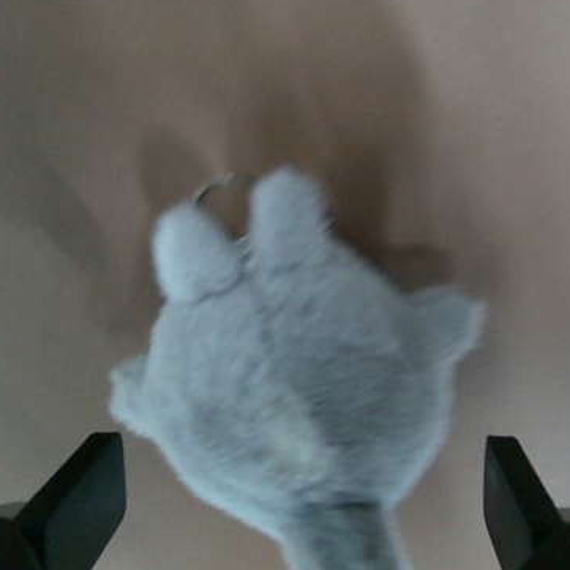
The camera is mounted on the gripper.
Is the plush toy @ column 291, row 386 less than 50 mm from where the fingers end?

yes

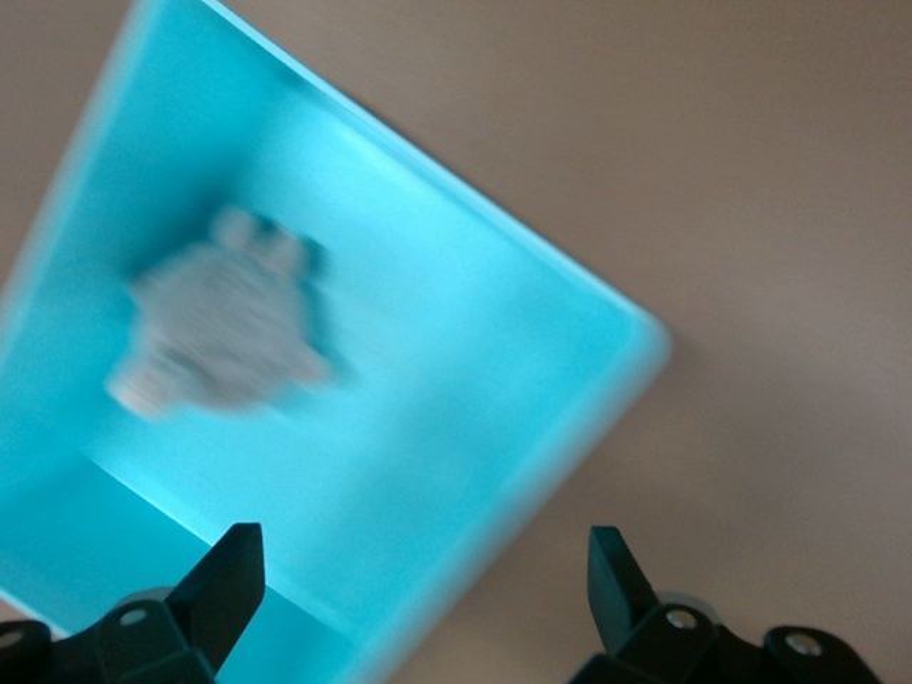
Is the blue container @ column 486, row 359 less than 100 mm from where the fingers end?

no

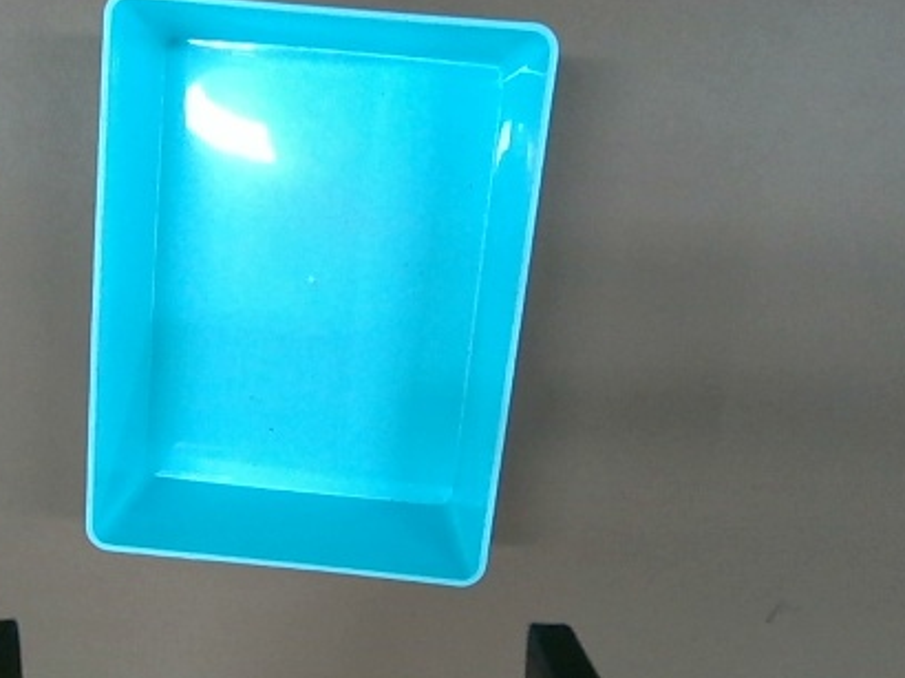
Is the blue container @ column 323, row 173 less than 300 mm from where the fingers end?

no

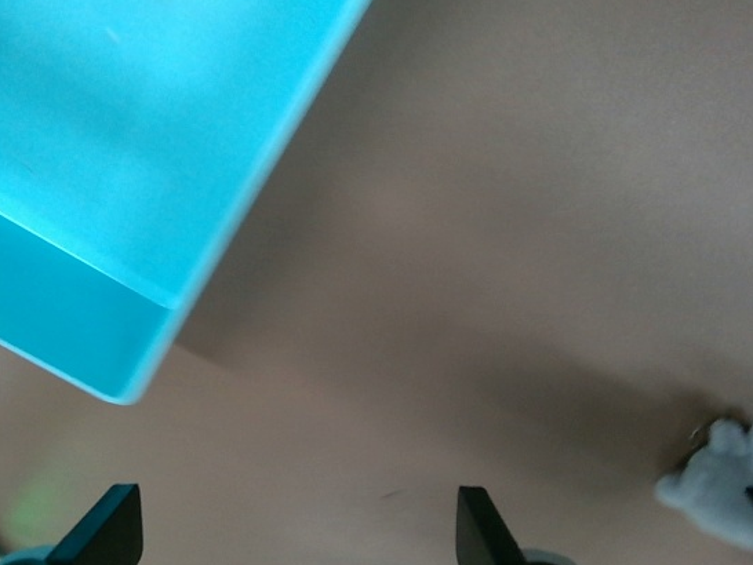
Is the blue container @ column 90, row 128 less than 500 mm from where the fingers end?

yes

